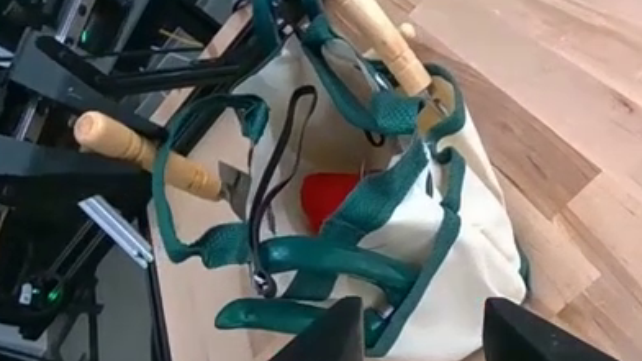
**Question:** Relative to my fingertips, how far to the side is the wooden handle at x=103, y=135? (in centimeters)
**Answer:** 13.6 cm to the left or so.

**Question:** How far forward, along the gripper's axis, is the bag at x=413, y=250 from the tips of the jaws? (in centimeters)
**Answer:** Something like 11.8 cm.

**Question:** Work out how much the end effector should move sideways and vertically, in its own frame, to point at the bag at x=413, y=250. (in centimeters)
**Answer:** Go 0.3 cm to the right and 3.6 cm down.

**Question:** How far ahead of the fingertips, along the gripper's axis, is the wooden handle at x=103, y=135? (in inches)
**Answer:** Roughly 5.5 in ahead of the tips.

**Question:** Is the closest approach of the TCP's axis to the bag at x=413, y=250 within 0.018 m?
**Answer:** no

